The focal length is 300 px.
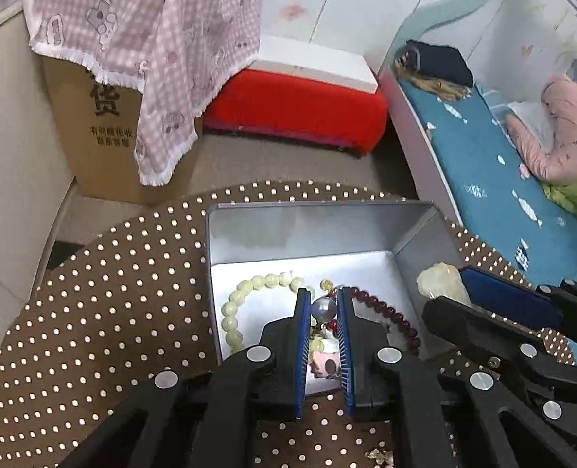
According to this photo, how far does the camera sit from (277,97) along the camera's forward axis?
108.7cm

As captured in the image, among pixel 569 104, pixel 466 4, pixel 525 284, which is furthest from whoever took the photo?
pixel 466 4

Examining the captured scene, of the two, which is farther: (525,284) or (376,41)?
(376,41)

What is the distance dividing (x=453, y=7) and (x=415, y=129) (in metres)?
0.718

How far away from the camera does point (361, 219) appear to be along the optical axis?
17.7cm

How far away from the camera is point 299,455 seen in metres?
0.143

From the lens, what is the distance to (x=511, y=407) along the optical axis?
0.049 meters

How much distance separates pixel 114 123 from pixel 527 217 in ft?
4.473

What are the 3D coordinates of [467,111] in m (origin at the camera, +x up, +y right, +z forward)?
(0.554, 0.795, 1.095)

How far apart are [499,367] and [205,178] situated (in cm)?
117.9

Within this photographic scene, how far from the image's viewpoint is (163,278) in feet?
0.616

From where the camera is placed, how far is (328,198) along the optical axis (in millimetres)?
253

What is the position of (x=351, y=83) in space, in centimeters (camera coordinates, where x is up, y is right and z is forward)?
(60.1, 23.9, 107.0)

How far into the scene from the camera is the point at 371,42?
118.2cm

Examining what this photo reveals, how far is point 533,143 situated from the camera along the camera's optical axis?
37.86 inches

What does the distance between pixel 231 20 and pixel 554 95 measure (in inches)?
55.13

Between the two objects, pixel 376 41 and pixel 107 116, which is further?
pixel 376 41
